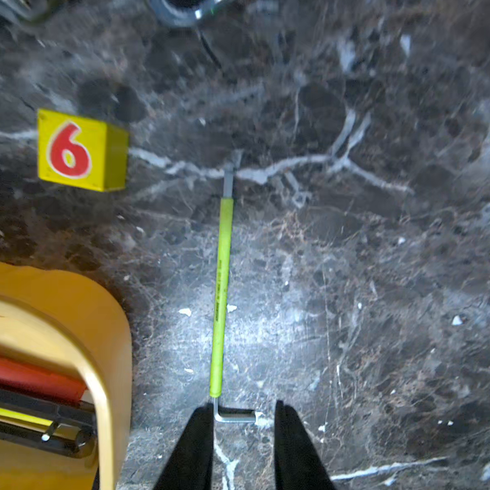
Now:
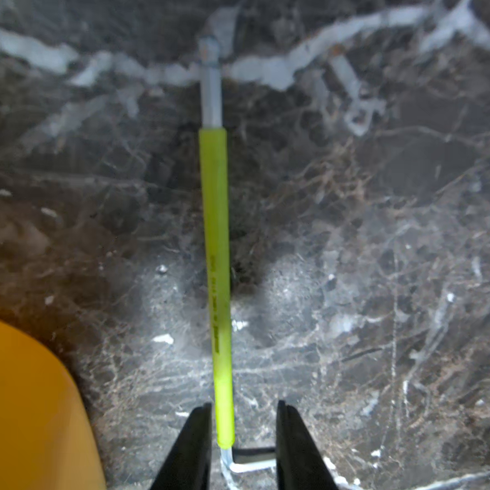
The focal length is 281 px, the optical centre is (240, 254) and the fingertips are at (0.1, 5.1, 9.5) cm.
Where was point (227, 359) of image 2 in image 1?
[222, 332]
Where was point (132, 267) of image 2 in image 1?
[175, 264]
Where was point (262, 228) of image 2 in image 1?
[248, 250]
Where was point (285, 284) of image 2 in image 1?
[260, 285]
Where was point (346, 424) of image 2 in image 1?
[299, 396]
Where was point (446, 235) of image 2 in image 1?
[351, 265]
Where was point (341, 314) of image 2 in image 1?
[292, 308]
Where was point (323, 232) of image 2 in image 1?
[282, 255]
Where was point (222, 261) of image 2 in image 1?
[225, 263]
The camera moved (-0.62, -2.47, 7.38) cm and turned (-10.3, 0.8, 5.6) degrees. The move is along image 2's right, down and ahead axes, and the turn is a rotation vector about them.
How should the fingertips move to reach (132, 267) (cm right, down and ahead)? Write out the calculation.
Same point in image 1: (175, 264)
Lens distortion: small
Corrected for the turn = (175, 264) rotated by (10.3, -0.8, -5.6) degrees = (169, 220)
Disparity in y = 220 − 267 = -47 px
Pixels from centre = 220 − 254 = -34 px
Depth = (focal length × move down − pixels from centre × move ahead) / disparity = (281 × (-2.47) − (-34) × 7.38) / (-47) = (-694.07 − (-250.92)) / (-47) = -443.15 / (-47) = 9.4 cm
Right of the camera = (x − centre x) × depth / focal length = (132 − 240) × 9.4 / 281 = -3.6 cm
Down from the camera = (y − centre y) × depth / focal length = (267 − 254) × 9.4 / 281 = 0.4 cm
From the fingertips = (right, down, depth) − fingertips = (-3.6, 0.4, 9.4) − (0.1, 5.1, 9.5) = (-3.7, -4.7, -0.1) cm
If I closed now, would that point be between the fingertips? no
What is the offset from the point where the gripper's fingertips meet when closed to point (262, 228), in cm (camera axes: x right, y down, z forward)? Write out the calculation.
Same point in image 1: (248, 250)
Lens distortion: small
Corrected for the turn = (248, 250) rotated by (10.3, -0.8, -5.6) degrees = (241, 198)
Disparity in y = 198 − 228 = -30 px
Pixels from centre = 198 − 254 = -56 px
Depth = (focal length × move down − pixels from centre × move ahead) / disparity = (281 × (-2.47) − (-56) × 7.38) / (-30) = (-694.07 − (-413.28)) / (-30) = -280.79 / (-30) = 9.4 cm
Right of the camera = (x − centre x) × depth / focal length = (262 − 240) × 9.4 / 281 = 0.7 cm
Down from the camera = (y − centre y) × depth / focal length = (228 − 254) × 9.4 / 281 = -0.9 cm
From the fingertips = (right, down, depth) − fingertips = (0.7, -0.9, 9.4) − (0.1, 5.1, 9.5) = (0.6, -6.0, -0.1) cm
If I closed now, would that point be between the fingertips? no
